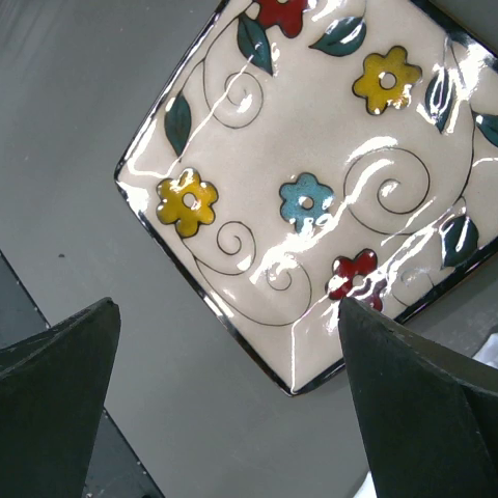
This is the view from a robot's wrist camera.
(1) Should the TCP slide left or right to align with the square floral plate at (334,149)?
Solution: right
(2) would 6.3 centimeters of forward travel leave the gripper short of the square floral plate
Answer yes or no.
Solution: Yes
